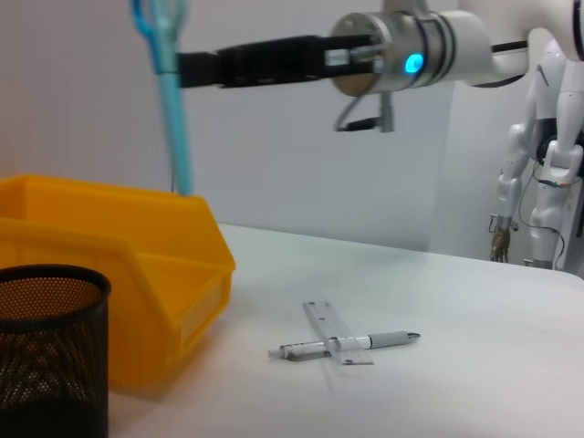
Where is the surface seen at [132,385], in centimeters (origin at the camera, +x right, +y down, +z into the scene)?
(-11.4, 12.3, 41.7)

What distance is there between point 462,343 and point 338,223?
1.098 ft

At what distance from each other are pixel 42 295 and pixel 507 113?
2.266 m

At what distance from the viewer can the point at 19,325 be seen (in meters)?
0.285

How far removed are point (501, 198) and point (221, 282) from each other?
6.379ft

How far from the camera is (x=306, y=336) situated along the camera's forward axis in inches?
20.38

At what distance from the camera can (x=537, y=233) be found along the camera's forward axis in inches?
66.33

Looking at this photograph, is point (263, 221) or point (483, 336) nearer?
point (483, 336)

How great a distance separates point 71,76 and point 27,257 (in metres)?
0.471

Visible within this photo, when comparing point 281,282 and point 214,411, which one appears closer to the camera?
point 214,411

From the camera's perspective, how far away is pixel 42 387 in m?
0.303

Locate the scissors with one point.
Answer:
(166, 87)

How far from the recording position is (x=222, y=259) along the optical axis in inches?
19.97

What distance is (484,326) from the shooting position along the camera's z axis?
22.38 inches

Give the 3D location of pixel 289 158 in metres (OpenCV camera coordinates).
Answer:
(0.006, -0.093, 0.818)

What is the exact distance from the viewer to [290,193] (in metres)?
0.831

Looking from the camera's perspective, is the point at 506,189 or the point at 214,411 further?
the point at 506,189

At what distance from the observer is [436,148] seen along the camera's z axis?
0.780 meters
